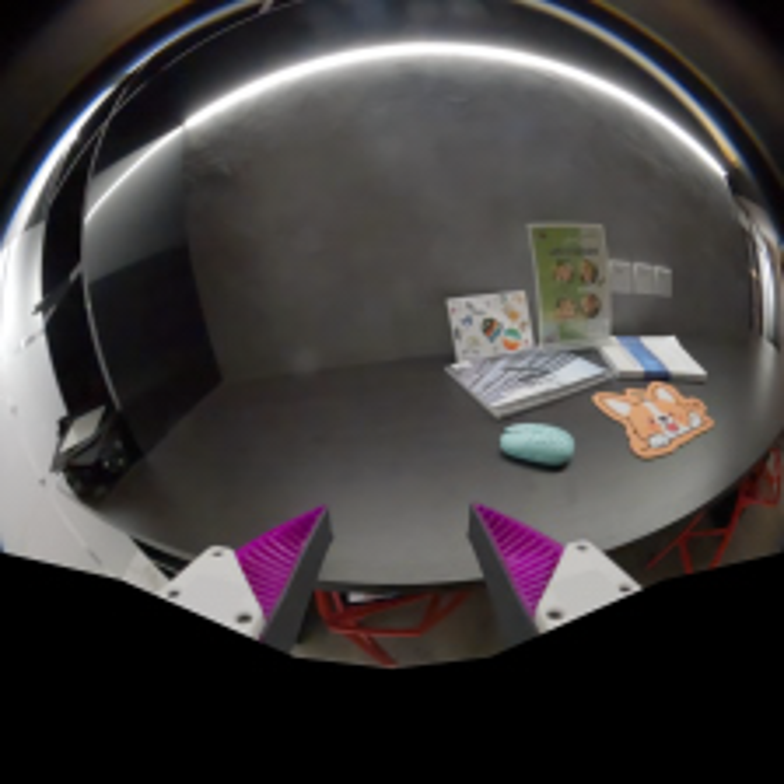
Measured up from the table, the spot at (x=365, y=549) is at 0.0 centimeters.
